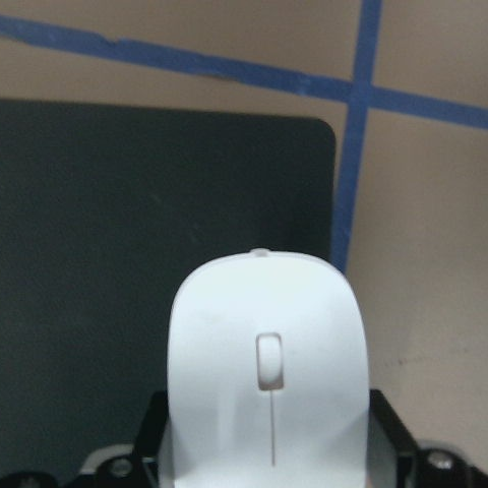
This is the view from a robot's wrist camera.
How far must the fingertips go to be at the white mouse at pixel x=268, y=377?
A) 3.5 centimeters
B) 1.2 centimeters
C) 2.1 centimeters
A)

